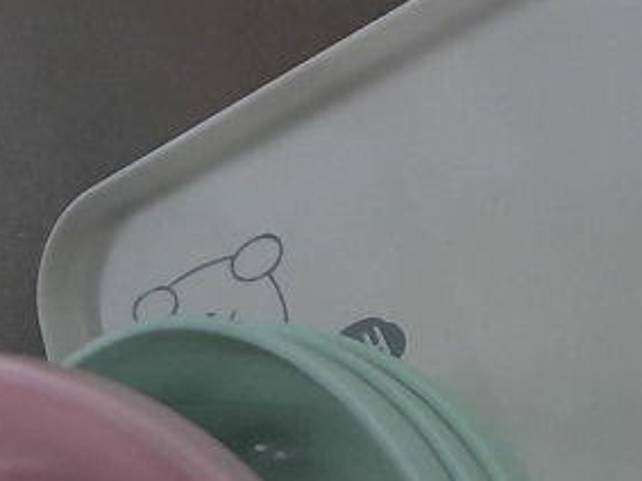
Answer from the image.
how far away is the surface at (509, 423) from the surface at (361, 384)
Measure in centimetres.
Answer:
6.4
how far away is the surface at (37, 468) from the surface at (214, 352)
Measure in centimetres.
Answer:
4.2
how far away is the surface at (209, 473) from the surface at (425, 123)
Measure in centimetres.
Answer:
12.9
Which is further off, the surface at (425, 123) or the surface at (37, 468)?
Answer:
surface at (425, 123)
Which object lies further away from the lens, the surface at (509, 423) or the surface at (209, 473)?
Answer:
surface at (509, 423)
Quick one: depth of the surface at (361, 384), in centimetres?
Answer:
21.8
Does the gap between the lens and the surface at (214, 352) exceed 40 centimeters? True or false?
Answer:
false
